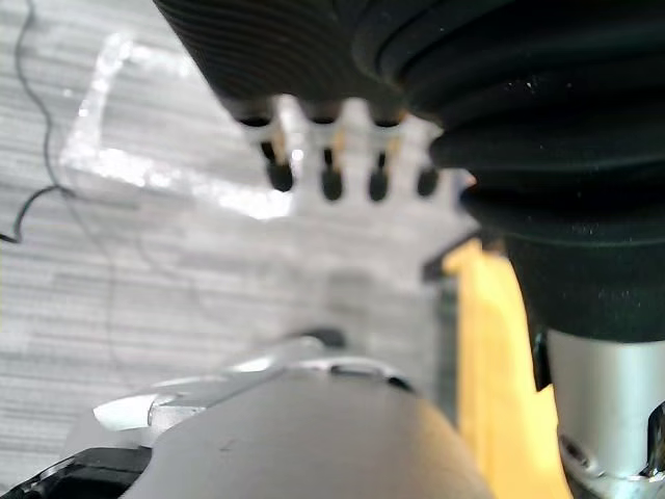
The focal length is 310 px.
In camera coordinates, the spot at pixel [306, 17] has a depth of 6.3 centimetres.
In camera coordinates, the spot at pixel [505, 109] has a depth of 5.2 centimetres.
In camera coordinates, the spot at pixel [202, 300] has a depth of 52.5 centimetres.
